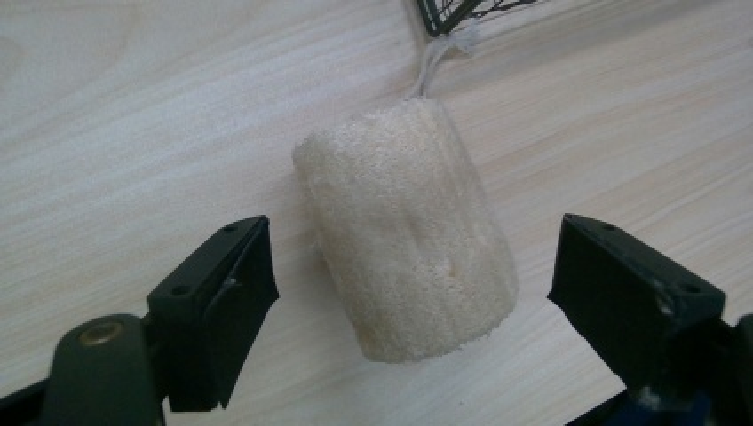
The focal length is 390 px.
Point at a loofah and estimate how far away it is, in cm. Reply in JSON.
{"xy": [409, 236], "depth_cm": 11.6}
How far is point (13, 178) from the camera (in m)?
0.141
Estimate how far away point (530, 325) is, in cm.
19.6
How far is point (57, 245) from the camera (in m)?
0.146
